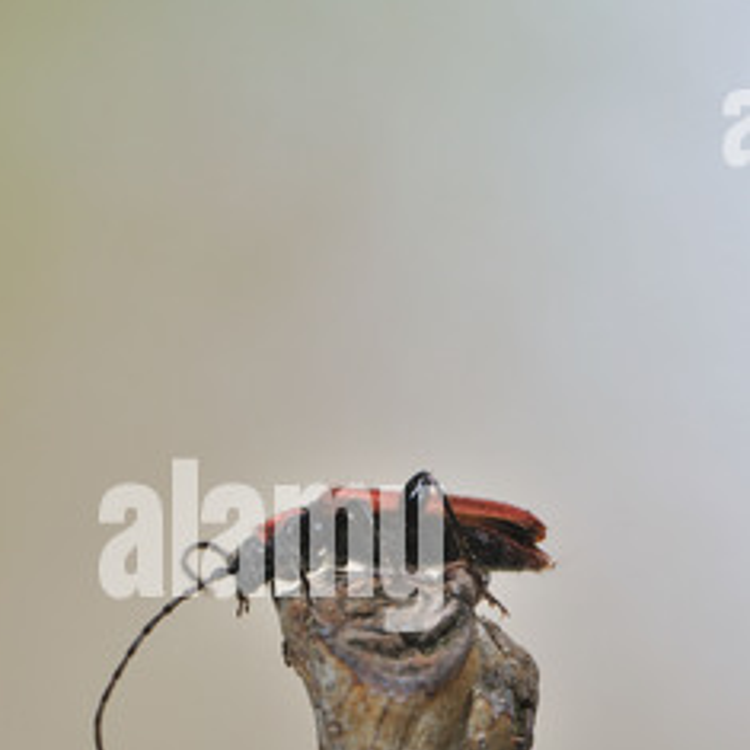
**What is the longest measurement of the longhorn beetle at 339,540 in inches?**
0.8 inches

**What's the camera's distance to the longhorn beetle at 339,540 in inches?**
4.9 inches

